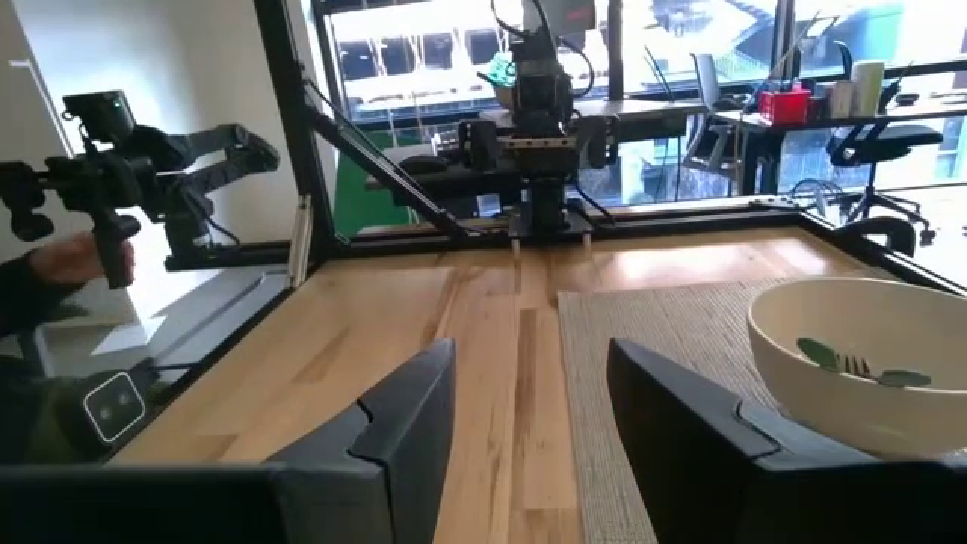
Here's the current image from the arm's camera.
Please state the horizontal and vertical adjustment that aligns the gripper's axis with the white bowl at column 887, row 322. right: 27.9 cm, down: 10.3 cm
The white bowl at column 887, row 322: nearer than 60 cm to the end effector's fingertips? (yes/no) yes
